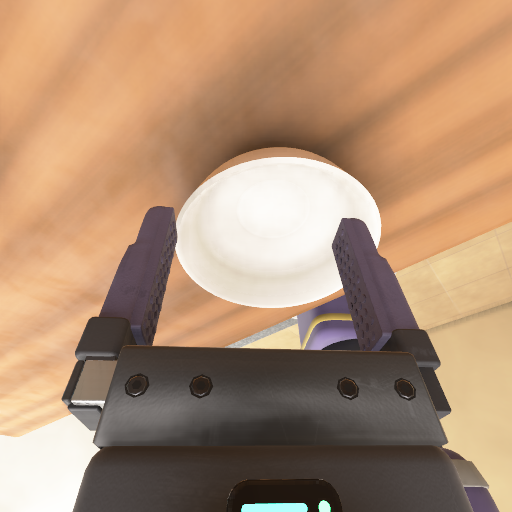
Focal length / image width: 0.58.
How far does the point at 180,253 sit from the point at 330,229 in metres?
0.094

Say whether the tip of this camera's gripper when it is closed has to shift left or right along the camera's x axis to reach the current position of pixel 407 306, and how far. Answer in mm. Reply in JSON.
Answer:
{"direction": "right", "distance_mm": 47}

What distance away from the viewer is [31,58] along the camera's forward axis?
135mm

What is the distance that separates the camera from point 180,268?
23.8 cm

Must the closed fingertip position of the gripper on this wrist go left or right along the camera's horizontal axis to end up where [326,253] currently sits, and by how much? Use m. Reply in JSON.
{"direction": "right", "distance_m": 0.046}

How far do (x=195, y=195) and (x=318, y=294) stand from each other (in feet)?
0.341

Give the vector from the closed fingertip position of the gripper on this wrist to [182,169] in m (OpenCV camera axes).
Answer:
(-0.044, -0.038, 0.046)

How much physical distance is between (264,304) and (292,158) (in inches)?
4.16

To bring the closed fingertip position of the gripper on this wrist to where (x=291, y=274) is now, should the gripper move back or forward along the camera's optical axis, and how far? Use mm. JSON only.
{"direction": "forward", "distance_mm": 80}

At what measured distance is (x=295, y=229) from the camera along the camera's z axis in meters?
0.201

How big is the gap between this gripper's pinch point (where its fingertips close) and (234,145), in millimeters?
62

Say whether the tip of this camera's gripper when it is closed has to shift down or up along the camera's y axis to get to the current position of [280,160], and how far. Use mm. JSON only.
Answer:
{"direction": "up", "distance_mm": 28}

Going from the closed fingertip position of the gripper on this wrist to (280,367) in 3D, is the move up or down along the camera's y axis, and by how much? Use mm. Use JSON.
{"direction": "down", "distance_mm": 37}

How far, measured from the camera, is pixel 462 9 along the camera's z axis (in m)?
0.125

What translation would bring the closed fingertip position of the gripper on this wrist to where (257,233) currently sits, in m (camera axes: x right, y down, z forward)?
(0.000, -0.003, 0.073)

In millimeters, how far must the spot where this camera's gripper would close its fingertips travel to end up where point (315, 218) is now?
73

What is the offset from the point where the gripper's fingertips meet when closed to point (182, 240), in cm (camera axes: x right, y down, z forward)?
(-4.0, 0.4, 3.1)

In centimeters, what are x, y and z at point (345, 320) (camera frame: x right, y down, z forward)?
(13.9, 10.0, 46.9)

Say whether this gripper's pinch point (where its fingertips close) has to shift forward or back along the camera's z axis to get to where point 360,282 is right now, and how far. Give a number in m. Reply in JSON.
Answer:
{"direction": "back", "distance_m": 0.024}

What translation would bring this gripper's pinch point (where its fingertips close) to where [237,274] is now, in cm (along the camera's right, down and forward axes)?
(-1.3, 2.5, 7.6)
